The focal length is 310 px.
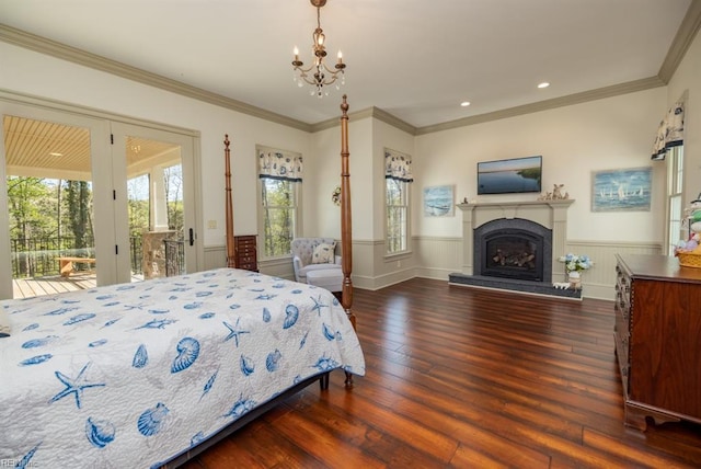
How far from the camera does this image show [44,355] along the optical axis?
3.85 ft

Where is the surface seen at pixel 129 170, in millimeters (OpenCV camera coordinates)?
(-2513, -730, 3510)

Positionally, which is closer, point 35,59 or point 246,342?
point 246,342

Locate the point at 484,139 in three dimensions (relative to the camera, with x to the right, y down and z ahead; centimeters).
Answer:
(229, -162, 526)

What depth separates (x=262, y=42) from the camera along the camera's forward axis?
9.79 feet

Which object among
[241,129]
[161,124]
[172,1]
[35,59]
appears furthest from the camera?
[241,129]

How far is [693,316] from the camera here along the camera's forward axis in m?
1.62

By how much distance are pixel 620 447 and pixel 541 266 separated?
145 inches

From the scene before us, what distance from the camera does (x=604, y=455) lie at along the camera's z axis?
61.5 inches

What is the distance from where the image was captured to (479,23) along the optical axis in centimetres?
276

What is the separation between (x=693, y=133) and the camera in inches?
109

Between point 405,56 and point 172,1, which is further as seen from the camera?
point 405,56

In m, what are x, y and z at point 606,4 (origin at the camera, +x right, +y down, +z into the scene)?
(2.11, -1.89, 2.54)

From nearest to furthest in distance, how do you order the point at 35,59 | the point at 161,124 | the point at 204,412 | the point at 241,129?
the point at 204,412 < the point at 35,59 < the point at 161,124 < the point at 241,129

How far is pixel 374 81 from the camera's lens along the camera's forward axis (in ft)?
12.9

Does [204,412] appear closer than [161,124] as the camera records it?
Yes

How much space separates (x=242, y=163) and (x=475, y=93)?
3503 mm

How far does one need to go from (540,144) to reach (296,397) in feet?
16.3

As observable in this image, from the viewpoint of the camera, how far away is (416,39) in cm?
300

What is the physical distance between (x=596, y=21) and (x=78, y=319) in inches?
174

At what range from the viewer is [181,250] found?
3.98 metres

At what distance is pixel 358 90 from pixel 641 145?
3.82 metres

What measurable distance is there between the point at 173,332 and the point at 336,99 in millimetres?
3947
